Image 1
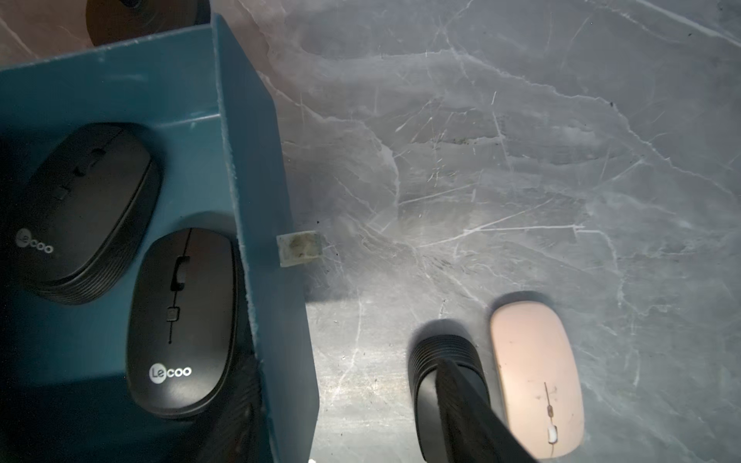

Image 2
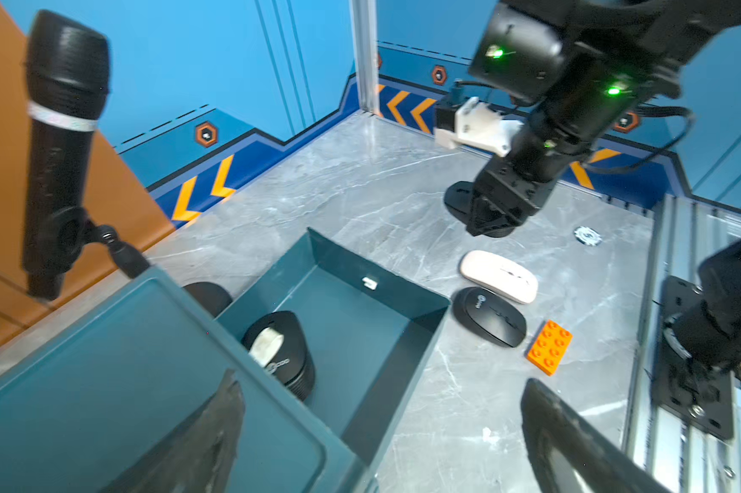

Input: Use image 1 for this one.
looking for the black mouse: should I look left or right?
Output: left
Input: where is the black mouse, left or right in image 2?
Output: right
